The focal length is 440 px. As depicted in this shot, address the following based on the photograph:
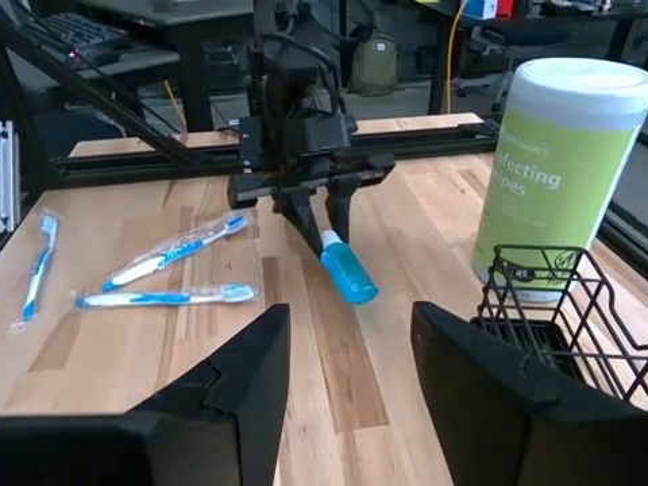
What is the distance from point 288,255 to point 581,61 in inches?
13.48

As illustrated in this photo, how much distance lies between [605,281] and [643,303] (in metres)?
0.149

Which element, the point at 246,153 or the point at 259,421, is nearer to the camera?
the point at 259,421

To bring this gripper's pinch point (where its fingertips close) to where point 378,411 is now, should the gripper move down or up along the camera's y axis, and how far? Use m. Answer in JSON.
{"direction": "down", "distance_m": 0.115}

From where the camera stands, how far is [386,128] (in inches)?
31.80

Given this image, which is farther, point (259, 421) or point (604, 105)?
point (604, 105)

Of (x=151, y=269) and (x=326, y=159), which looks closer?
(x=326, y=159)

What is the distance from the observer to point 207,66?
1144 millimetres

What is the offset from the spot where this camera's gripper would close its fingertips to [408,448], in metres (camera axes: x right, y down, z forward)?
(0.053, 0.133, 0.213)

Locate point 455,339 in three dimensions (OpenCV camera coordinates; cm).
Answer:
(2.4, 1.8, 8.2)

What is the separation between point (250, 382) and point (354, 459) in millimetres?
287

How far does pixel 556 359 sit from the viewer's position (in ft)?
1.230

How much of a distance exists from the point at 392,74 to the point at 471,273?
10.776 ft

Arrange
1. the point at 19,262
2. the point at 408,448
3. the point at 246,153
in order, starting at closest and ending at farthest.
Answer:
the point at 408,448 < the point at 19,262 < the point at 246,153

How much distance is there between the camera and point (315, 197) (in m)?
0.527

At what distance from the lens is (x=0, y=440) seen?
0.110 feet

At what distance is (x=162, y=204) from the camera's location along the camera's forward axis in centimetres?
60.7

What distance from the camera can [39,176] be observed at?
628mm

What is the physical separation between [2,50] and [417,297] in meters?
0.593

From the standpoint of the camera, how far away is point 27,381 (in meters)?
0.368

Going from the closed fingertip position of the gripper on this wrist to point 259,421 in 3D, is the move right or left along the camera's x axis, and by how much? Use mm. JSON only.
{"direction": "left", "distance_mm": 19}

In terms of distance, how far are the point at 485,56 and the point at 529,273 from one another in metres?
3.416

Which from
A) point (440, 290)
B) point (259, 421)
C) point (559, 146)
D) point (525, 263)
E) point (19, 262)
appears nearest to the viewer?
point (259, 421)

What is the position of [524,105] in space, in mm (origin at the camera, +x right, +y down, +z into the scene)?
(165, -113, 362)

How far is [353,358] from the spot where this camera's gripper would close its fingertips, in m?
0.293

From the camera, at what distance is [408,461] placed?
31.5 cm

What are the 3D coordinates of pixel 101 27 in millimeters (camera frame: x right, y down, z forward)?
(-604, -585, 1166)
